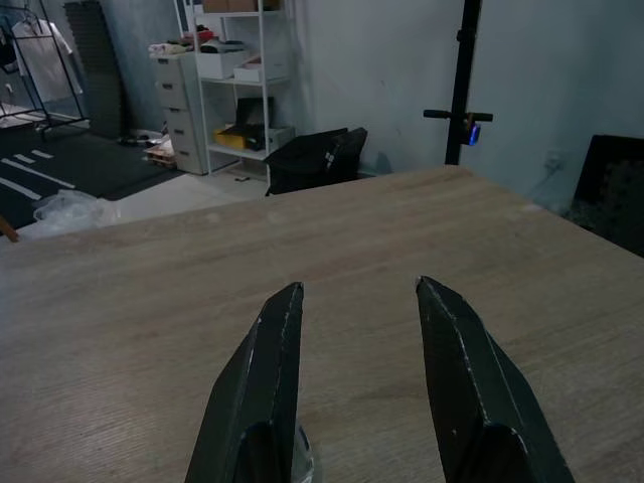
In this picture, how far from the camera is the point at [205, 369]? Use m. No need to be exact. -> 0.33 meters
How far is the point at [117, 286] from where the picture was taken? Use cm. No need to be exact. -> 42 centimeters
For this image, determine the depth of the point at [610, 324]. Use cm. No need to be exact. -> 37 centimeters
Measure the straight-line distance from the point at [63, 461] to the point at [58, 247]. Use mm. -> 308 millimeters
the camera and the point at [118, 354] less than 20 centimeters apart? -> no
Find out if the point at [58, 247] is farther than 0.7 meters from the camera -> no
